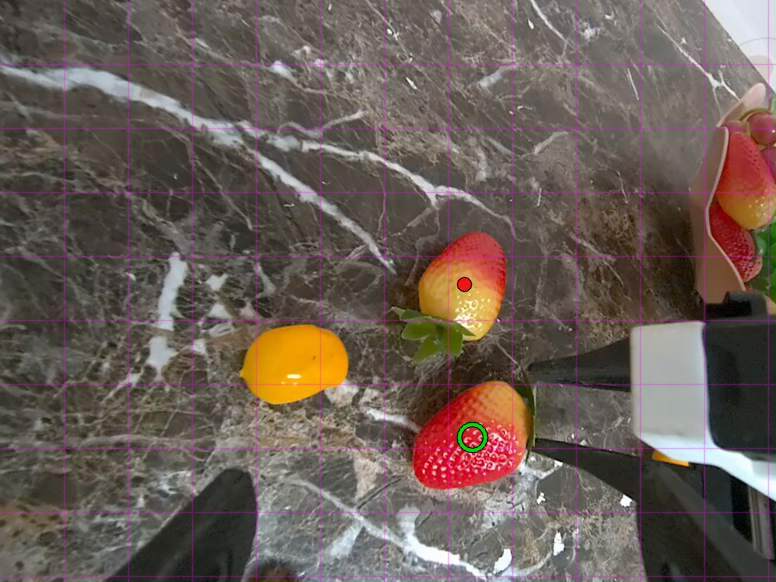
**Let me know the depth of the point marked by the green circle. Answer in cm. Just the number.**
18.8

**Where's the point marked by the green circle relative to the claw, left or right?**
right

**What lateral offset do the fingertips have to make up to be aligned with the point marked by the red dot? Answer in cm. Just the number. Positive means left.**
-1.1

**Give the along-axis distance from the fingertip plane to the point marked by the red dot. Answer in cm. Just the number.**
11.0

